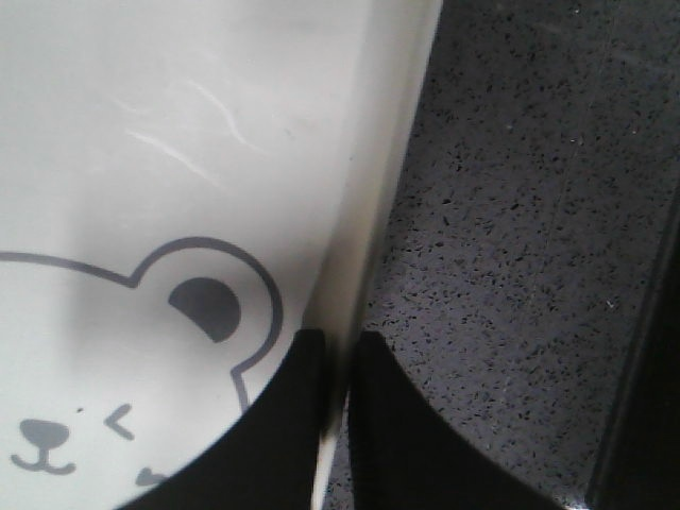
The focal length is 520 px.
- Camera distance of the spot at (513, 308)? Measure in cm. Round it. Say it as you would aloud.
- Twenty-five centimetres.
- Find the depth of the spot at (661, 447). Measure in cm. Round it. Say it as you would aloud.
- Twenty-five centimetres.
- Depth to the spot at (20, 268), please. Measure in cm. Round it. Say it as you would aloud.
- Thirteen centimetres.
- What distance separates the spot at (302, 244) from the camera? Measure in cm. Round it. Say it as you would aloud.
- Fourteen centimetres.
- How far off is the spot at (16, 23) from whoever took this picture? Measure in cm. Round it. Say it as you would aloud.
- Twelve centimetres.
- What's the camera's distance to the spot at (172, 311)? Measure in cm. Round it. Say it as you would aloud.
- Thirteen centimetres.
